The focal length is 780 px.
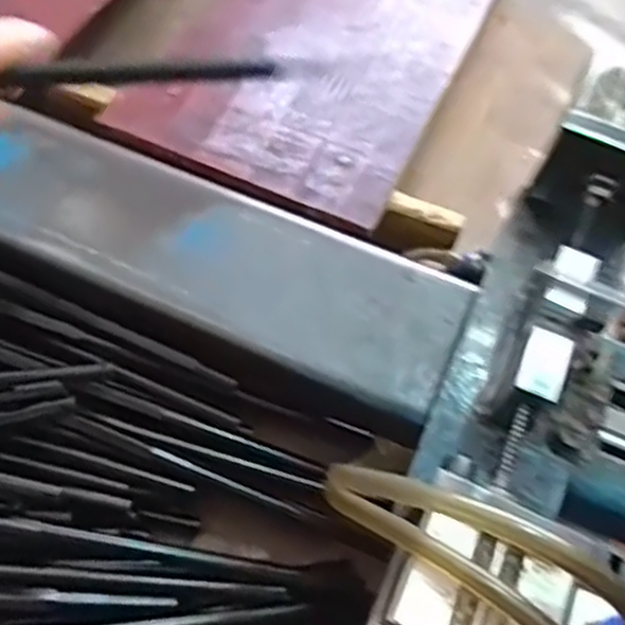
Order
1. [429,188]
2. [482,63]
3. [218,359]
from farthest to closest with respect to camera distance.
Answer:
1. [482,63]
2. [429,188]
3. [218,359]

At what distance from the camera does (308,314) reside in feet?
1.25

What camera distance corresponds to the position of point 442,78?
0.49 metres

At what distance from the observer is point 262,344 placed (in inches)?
14.80

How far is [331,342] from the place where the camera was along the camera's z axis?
37.7 centimetres

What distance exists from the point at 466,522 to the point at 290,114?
26.3cm

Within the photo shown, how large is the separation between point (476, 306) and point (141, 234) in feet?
0.56

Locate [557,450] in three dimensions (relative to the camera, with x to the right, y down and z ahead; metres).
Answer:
(0.108, 0.060, 0.358)

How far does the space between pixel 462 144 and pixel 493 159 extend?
0.02 meters

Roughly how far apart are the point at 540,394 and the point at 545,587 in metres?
0.07

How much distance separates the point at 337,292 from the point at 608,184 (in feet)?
0.43

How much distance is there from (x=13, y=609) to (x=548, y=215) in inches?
12.15

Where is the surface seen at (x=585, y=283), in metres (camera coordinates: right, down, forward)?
(0.112, -0.012, 0.332)

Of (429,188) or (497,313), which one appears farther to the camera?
(429,188)

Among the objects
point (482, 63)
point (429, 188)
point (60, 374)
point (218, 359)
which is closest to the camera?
point (60, 374)

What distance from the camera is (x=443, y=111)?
1.815 ft

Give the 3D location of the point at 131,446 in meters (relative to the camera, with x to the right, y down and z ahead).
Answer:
(-0.088, 0.065, 0.380)

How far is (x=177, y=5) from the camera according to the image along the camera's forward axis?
0.60 meters

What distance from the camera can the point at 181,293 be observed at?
383 mm

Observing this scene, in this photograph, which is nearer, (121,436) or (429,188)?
(121,436)

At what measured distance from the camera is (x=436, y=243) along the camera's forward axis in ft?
1.45

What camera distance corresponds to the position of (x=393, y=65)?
1.618 ft

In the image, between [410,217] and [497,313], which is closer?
[497,313]
